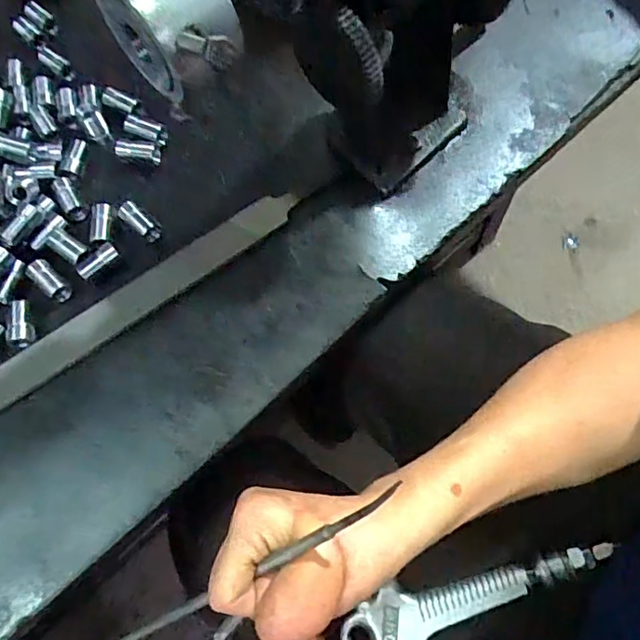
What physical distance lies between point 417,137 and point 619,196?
0.843 m

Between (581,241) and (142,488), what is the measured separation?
960mm

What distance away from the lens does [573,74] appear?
0.399 m

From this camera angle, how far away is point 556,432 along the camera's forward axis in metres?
0.309

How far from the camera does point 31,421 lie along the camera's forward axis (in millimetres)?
315

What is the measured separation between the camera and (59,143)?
369 millimetres

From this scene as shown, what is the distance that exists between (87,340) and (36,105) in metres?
0.176

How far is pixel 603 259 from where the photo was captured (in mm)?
1034

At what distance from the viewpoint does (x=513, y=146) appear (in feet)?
1.227

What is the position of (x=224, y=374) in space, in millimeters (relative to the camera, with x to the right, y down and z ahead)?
(-55, 31, 323)

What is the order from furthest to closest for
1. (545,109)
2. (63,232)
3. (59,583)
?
(545,109) > (63,232) > (59,583)

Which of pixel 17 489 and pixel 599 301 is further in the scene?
pixel 599 301

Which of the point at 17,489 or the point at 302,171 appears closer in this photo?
the point at 17,489

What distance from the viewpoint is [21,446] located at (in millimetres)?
310

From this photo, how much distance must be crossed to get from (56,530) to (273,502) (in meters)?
0.120

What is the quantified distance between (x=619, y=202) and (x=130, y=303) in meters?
0.994

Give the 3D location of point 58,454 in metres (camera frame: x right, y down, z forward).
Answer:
(-0.145, 0.074, 0.310)

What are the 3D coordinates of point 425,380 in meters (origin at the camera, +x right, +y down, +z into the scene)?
(0.068, 0.039, 0.362)

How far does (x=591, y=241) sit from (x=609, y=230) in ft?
0.138

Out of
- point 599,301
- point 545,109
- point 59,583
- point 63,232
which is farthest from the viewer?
point 599,301

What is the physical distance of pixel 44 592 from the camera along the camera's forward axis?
0.285 m

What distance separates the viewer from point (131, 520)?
0.977 feet

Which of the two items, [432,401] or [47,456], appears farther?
[432,401]
